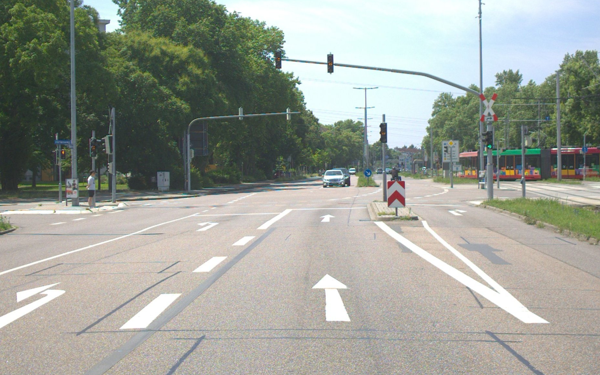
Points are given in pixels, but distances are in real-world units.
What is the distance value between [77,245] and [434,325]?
14.7 metres

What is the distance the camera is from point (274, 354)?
30.1 ft

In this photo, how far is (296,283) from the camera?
1494cm

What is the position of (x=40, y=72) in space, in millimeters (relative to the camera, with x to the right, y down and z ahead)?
(-17884, -7850, 76018)

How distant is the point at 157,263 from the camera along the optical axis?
18.7 m

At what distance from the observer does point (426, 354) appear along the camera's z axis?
30.4 feet

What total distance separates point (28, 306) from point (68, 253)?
876 centimetres

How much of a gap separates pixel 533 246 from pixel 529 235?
3605mm

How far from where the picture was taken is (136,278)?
16.2m

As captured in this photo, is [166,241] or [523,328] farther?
[166,241]

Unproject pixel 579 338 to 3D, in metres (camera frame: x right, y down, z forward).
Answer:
(2.59, 1.39, 10.27)

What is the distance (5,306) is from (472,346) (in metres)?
6.07

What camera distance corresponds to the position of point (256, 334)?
10318 millimetres

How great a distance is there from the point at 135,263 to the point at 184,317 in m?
7.43

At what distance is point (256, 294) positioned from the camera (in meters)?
13.7

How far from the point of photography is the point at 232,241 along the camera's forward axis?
24.3 meters

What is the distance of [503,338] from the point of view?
10.2 m

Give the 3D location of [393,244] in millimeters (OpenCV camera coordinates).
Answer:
(1902, 1153, 22442)

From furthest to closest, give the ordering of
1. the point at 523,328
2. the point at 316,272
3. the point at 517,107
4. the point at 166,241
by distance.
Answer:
the point at 517,107 > the point at 166,241 > the point at 316,272 > the point at 523,328

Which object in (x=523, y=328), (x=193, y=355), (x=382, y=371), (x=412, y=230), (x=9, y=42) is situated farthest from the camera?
(x=9, y=42)

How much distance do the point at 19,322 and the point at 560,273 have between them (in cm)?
875

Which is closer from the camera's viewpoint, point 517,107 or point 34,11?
point 517,107
